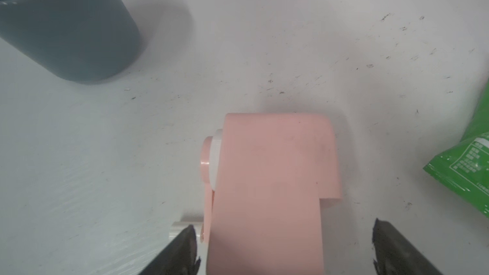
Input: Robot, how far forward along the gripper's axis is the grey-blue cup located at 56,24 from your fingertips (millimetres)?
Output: About 87 millimetres.
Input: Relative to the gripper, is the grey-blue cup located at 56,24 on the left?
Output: Yes
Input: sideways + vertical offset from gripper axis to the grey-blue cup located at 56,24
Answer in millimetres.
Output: Shift 144 millimetres left and 70 millimetres up.
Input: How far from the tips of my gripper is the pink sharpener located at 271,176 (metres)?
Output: 0.023 metres in a straight line.
